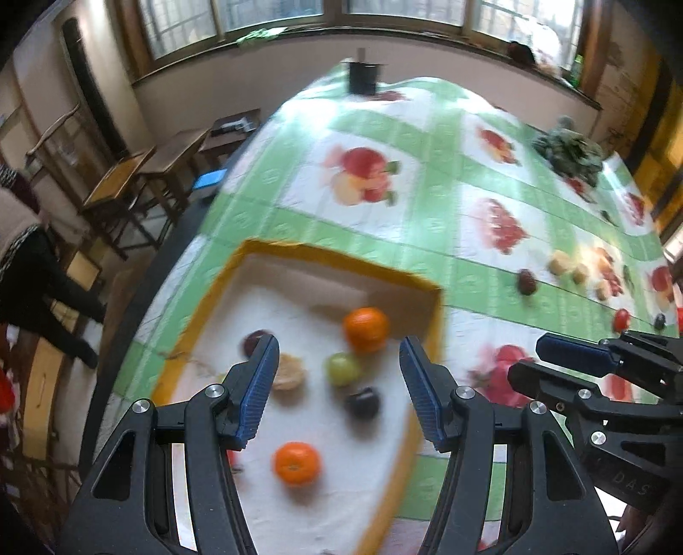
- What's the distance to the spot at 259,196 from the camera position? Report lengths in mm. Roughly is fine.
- 284 millimetres
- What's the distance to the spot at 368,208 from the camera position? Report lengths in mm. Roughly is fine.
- 287 millimetres
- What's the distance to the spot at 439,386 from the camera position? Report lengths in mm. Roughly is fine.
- 81 millimetres
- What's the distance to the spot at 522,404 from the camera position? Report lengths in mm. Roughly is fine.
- 177 millimetres
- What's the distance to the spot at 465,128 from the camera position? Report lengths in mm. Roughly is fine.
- 356 millimetres
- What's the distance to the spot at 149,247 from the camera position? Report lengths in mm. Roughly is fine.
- 1245 millimetres
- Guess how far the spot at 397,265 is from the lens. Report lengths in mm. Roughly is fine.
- 259 millimetres
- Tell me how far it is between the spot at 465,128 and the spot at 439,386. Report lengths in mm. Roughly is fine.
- 440 millimetres
